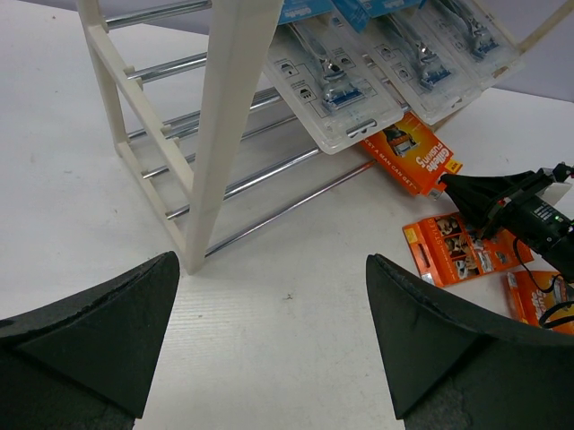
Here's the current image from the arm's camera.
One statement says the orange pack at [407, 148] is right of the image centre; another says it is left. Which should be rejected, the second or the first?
The second
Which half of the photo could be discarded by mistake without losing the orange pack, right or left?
Left
